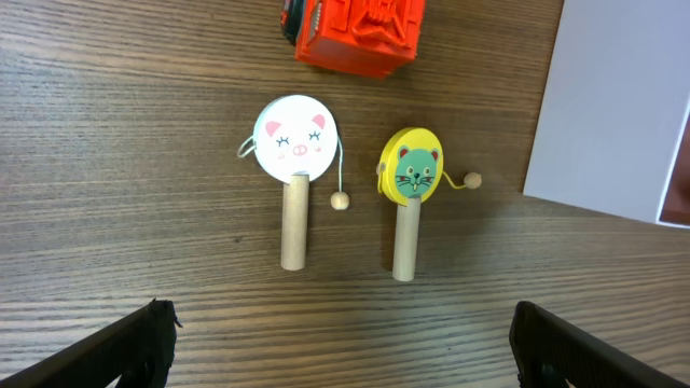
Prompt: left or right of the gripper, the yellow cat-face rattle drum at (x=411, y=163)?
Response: right

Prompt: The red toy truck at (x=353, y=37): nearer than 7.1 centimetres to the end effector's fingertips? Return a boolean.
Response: false

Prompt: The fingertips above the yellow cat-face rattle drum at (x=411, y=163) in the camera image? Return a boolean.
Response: false

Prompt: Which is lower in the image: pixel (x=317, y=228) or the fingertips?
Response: the fingertips

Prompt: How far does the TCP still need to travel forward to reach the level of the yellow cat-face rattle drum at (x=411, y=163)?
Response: 5.3 inches

